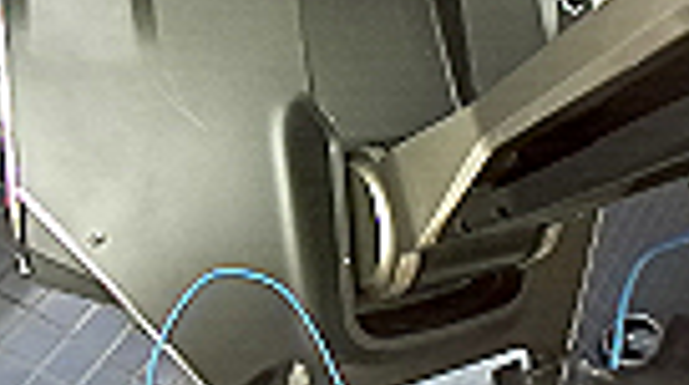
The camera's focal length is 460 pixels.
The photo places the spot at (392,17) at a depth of fifty-three centimetres.
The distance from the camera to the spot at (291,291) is thirty-eight centimetres.
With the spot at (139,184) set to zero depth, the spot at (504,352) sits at thirteen centimetres.
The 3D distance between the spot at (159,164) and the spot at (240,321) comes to fourteen centimetres.
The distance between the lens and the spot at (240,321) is thirty-six centimetres.
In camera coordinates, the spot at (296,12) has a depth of forty-one centimetres.
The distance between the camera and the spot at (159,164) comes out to thirty-five centimetres.
